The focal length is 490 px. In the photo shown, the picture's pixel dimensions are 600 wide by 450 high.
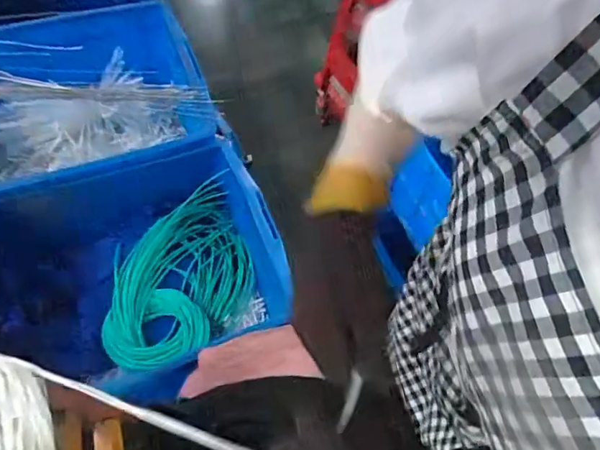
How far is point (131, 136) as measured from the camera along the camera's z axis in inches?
46.51

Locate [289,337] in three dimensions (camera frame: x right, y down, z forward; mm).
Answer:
(-17, 176, 758)

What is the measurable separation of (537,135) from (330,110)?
1727 mm

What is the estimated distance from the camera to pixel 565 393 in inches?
9.74

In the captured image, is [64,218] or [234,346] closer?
[234,346]

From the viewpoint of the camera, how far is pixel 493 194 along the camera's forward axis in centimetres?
28.0

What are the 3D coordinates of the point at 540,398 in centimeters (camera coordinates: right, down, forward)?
(12.8, 9.3, 26.3)

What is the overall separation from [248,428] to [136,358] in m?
0.271

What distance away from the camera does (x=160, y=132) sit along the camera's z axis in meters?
1.218

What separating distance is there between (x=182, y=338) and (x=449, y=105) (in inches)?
29.06

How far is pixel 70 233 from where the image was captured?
3.093 feet

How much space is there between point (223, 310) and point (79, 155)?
51.2cm

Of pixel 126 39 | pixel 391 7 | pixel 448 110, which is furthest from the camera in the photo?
pixel 126 39

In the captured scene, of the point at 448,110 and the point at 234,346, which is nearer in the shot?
the point at 448,110

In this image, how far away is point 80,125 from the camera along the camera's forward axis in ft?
3.507

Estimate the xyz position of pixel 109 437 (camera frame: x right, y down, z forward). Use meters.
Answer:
(-0.232, 0.259, 0.585)

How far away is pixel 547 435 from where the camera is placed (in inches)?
10.45

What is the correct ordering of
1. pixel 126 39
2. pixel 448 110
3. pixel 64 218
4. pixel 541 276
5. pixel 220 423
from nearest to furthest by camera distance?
pixel 541 276 → pixel 448 110 → pixel 220 423 → pixel 64 218 → pixel 126 39

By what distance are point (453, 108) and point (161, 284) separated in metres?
0.780

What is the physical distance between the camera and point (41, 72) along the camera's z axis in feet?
2.995

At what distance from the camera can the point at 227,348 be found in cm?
71.9

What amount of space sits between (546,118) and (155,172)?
822mm

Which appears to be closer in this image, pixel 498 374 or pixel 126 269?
pixel 498 374
